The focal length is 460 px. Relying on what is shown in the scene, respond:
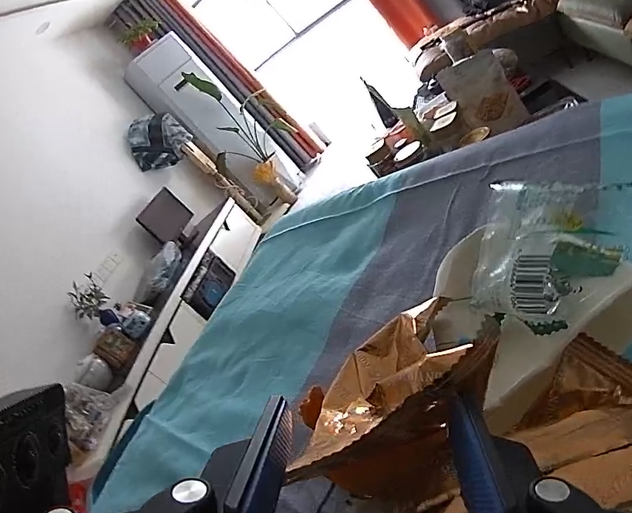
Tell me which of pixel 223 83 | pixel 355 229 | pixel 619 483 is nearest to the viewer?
pixel 619 483

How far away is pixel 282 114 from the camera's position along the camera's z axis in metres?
3.676

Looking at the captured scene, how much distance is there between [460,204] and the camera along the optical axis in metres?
0.298

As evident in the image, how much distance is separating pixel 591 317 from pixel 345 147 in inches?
140.97

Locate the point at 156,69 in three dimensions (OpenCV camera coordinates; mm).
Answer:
(-1270, -1471, 3205)

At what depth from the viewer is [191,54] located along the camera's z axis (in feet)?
10.767

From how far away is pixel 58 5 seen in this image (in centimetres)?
248.2

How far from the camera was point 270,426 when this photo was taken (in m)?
0.101

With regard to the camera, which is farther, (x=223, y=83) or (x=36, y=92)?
(x=223, y=83)

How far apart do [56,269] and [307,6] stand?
111.92 inches

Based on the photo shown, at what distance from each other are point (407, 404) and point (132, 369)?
1968 mm

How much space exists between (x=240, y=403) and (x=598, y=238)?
0.257m

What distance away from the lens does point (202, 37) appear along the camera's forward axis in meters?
3.399

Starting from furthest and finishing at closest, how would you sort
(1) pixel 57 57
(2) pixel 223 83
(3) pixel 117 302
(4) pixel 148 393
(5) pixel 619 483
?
(2) pixel 223 83, (1) pixel 57 57, (3) pixel 117 302, (4) pixel 148 393, (5) pixel 619 483

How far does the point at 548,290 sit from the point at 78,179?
2.896 m

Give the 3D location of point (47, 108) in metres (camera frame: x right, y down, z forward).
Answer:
(-1.806, -1.008, 2.539)

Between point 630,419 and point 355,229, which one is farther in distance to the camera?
point 355,229

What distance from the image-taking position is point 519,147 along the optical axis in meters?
0.294

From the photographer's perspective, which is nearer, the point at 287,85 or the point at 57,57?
the point at 57,57

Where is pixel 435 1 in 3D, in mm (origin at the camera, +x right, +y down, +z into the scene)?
(872, -2028, 3072)

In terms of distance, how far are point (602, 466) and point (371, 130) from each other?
3.524 metres

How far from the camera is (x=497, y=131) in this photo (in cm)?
99.3

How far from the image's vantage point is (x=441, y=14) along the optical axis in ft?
10.250
